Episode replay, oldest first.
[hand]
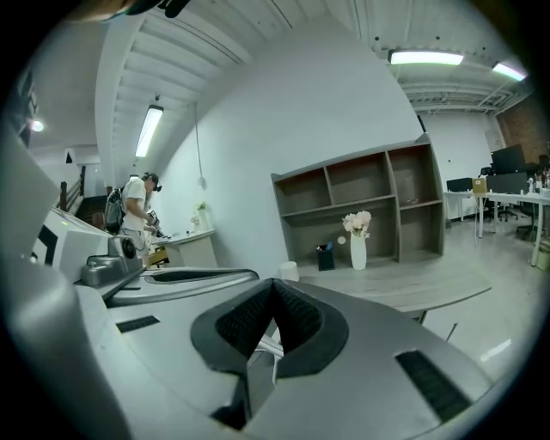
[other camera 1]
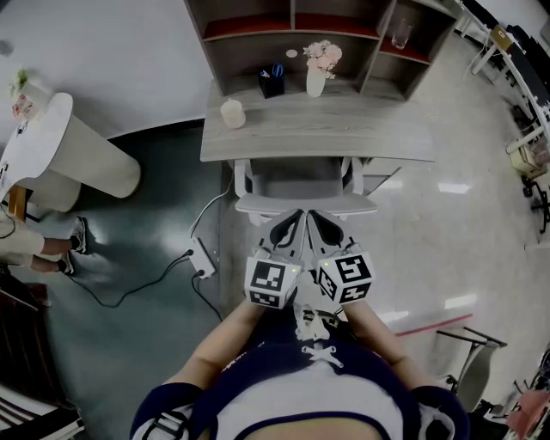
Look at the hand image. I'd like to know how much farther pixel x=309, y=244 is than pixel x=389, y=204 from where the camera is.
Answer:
I'd say 290 millimeters.
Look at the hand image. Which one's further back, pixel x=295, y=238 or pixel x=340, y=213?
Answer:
The more distant is pixel x=295, y=238.
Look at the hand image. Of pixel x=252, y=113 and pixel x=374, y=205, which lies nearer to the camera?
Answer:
Looks like pixel x=374, y=205.
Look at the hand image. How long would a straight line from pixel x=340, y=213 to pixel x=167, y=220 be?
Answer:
Just about 2886 millimeters.
